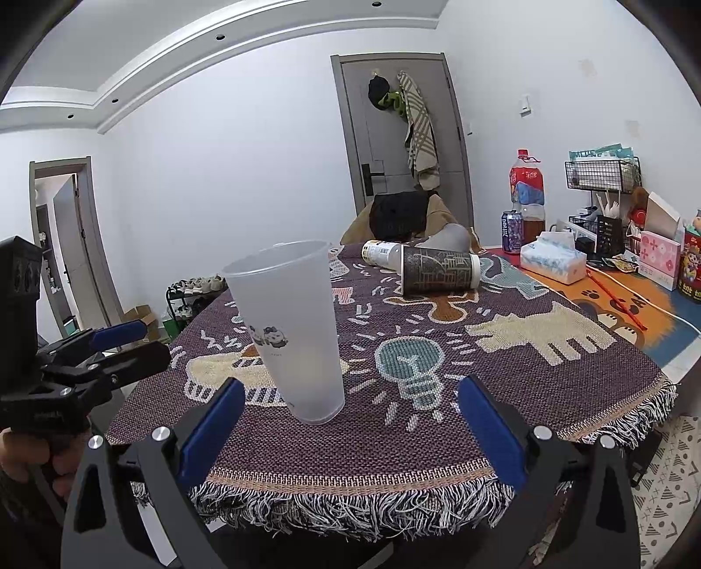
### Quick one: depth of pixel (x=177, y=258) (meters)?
2.01 metres

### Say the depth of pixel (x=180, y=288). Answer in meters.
1.92 metres

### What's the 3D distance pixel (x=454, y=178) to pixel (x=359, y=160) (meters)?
0.74 metres

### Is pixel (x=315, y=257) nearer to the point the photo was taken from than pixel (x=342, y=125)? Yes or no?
Yes

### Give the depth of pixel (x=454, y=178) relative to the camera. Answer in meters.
1.80 metres

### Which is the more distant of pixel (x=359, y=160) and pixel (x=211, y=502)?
Pixel (x=359, y=160)

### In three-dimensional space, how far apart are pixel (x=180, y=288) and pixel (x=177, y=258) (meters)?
0.31 metres

